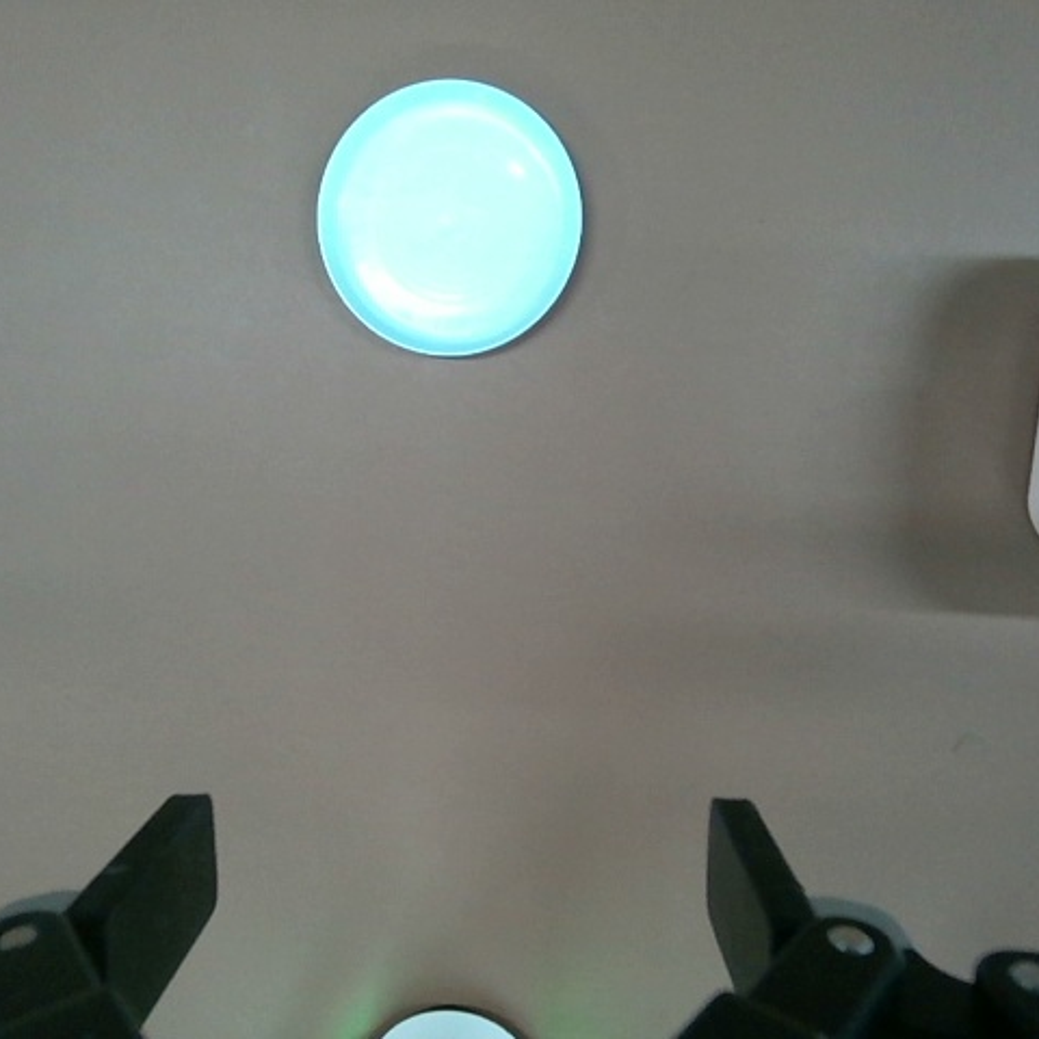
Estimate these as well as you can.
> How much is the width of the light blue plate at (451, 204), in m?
0.183 metres.
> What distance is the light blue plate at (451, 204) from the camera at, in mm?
590 millimetres.
